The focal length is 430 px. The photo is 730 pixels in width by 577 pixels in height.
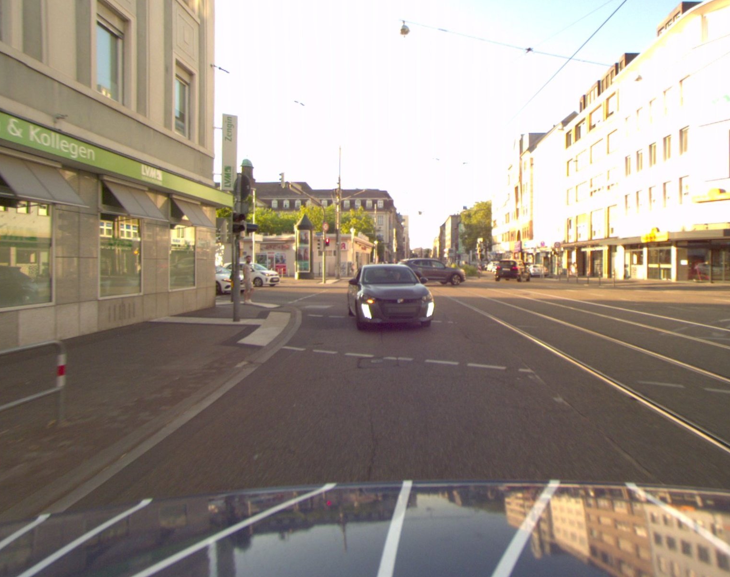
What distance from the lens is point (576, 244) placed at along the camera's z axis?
40.1 metres

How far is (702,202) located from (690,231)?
6.10 feet

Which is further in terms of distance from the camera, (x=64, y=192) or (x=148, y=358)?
(x=64, y=192)

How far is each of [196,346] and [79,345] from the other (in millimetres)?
2063

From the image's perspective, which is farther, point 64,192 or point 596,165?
point 596,165

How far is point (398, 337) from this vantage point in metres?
9.40

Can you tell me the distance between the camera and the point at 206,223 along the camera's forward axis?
13067 millimetres

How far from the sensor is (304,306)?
648 inches

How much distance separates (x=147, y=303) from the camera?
11.2 metres

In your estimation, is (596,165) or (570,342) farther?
(596,165)

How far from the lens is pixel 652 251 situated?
29027 millimetres

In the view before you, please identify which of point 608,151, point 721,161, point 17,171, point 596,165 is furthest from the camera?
point 596,165

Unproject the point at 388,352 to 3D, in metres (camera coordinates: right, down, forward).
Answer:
(0.48, 1.14, 7.91)

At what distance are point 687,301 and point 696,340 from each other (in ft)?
33.3

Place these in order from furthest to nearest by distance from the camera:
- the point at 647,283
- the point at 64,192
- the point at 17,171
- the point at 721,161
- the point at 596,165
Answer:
the point at 596,165 > the point at 647,283 > the point at 721,161 > the point at 64,192 > the point at 17,171

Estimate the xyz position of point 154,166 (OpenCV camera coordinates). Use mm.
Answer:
(-5148, -3070, 11330)

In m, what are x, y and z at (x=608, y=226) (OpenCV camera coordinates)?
(21.37, -5.43, 35.58)

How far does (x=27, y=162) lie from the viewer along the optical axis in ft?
25.3

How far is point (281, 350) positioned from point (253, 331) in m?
2.37

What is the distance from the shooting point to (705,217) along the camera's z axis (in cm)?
2316

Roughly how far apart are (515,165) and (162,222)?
65.8 m

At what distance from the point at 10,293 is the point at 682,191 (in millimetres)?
31568

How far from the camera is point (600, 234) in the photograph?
38.2 m
